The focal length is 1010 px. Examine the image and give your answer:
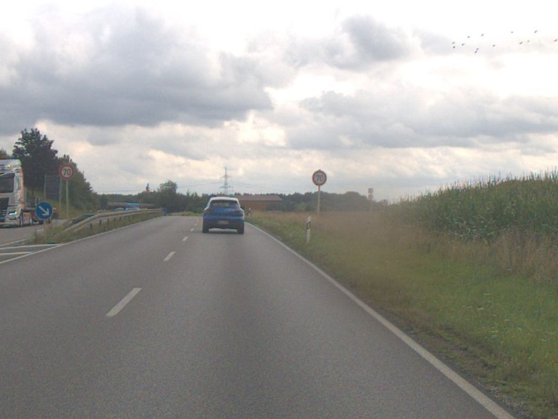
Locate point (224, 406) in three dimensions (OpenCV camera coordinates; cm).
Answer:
(-42, 142, 764)

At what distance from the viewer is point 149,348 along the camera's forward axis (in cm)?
1042

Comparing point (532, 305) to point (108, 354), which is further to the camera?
point (532, 305)

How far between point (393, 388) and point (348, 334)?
133 inches

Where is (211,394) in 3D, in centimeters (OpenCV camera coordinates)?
(-54, 140, 801)

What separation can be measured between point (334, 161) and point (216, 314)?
1110 inches

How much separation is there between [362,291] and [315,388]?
31.2ft

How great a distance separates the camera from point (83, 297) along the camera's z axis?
15557 millimetres

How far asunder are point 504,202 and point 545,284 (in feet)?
27.0

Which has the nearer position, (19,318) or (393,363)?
(393,363)

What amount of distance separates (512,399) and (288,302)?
24.3 feet

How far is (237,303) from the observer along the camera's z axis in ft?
49.3

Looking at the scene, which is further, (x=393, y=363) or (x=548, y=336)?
(x=548, y=336)

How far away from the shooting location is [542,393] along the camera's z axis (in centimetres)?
848

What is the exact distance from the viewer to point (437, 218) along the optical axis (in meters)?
33.8

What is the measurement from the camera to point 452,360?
10268 mm

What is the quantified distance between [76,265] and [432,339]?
1292 centimetres

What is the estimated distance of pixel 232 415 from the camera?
7.22 meters

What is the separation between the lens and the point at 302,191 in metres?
41.6

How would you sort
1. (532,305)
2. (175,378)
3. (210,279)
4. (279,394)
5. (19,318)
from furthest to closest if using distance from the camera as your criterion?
(210,279), (532,305), (19,318), (175,378), (279,394)

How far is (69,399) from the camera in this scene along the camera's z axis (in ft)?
25.3

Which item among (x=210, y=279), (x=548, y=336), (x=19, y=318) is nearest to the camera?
(x=548, y=336)

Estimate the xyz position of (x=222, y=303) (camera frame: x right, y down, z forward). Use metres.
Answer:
(-0.84, 1.33, 14.99)
